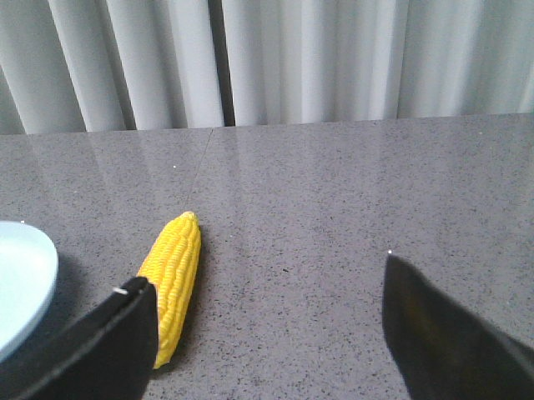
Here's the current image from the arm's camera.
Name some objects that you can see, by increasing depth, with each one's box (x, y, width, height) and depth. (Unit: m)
1. yellow corn cob: [138, 212, 63, 157], 0.347 m
2. white plate: [0, 221, 58, 141], 0.418 m
3. white curtain: [0, 0, 534, 134], 0.690 m

